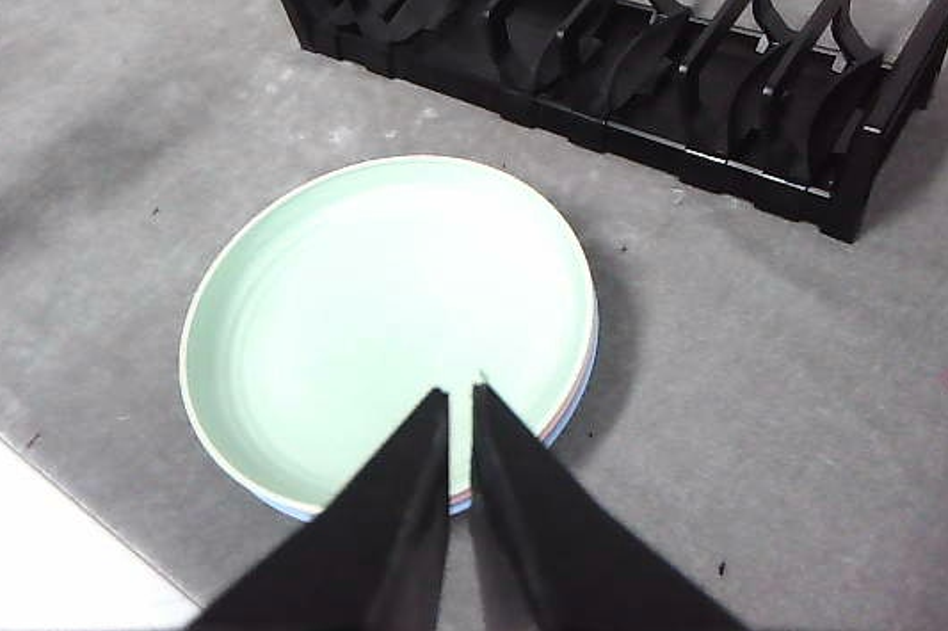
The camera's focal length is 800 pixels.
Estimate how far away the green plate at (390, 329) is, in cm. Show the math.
True size ≈ 20.3 cm
Edges: (180, 346), (598, 326)
Size in pixels = √((598 - 180)² + (346 - 326)²) = 418 px
Distance from the camera = focal length · true size / size in pixels = 800 · 20.3 / 418 = 38.9 cm
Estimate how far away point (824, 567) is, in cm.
31.4
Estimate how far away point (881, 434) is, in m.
0.342
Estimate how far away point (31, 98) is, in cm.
63.1
